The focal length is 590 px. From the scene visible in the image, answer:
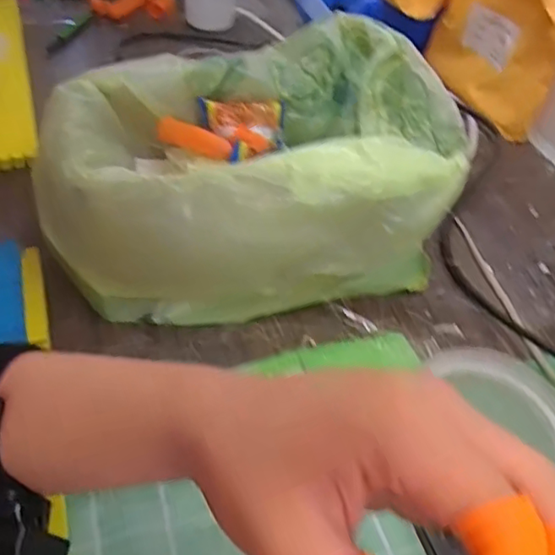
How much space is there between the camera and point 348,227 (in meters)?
0.412

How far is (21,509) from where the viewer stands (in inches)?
10.17

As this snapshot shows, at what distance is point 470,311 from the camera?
18.47 inches

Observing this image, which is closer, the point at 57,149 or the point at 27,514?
the point at 27,514

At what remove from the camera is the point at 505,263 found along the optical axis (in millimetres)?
512

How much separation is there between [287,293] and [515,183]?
0.302m

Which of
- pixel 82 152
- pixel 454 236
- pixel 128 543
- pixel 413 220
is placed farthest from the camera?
pixel 454 236

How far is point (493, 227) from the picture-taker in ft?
1.783

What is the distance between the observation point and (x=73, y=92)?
0.422 meters

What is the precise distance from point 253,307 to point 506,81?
1.328 feet

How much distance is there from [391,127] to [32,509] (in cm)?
35.0

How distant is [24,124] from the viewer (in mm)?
670

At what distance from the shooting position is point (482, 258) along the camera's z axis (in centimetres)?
50.9

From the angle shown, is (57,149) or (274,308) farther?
(274,308)

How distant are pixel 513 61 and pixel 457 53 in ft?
0.308

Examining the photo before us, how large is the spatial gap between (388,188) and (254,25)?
0.462 meters

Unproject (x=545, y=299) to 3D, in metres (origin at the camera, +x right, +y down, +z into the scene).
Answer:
(0.221, 0.018, 0.492)

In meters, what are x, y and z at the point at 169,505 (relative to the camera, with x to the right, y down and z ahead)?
(-0.061, 0.129, 0.341)

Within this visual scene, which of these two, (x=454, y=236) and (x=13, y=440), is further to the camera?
(x=454, y=236)

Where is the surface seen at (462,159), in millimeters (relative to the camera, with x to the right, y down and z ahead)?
(137, -88, 435)

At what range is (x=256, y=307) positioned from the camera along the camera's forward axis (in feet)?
1.436

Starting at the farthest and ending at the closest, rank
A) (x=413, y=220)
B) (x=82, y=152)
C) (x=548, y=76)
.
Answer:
(x=548, y=76) → (x=413, y=220) → (x=82, y=152)

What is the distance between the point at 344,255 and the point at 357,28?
0.703ft
